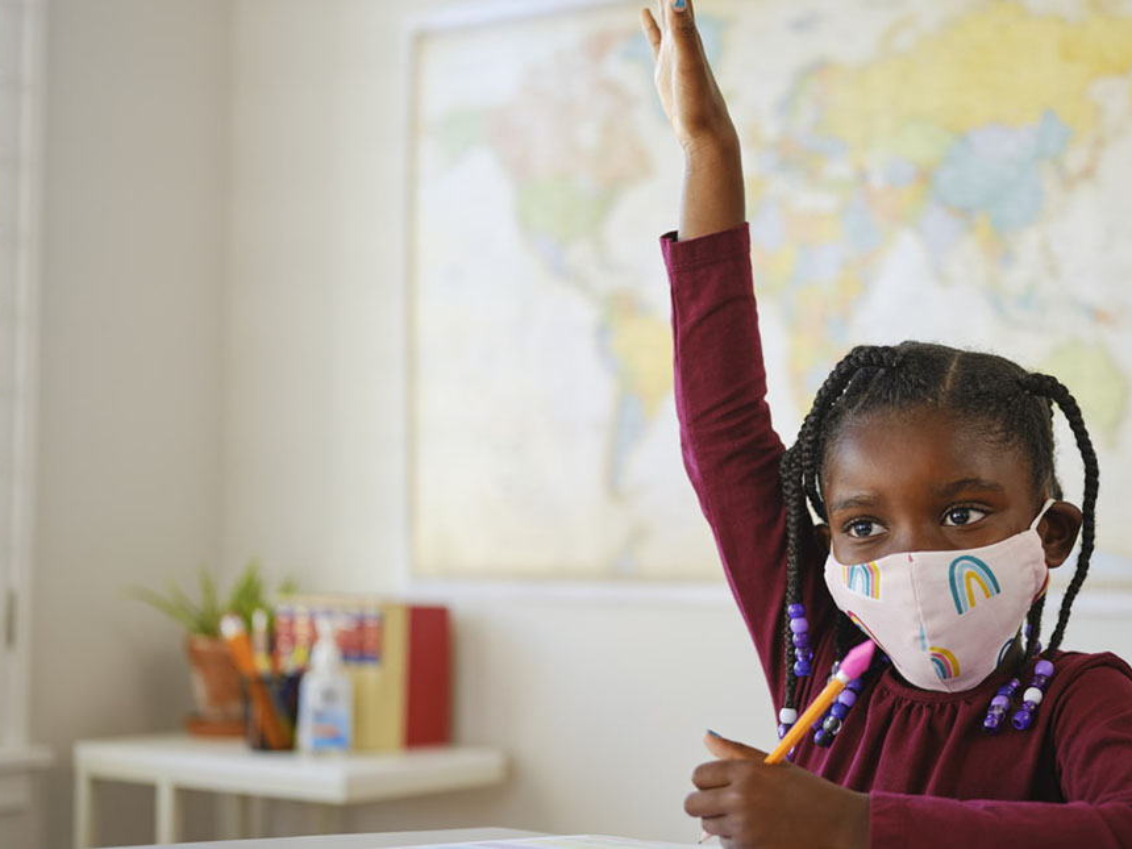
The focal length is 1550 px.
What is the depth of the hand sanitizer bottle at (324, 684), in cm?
265.4
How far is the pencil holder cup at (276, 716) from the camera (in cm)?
267.8
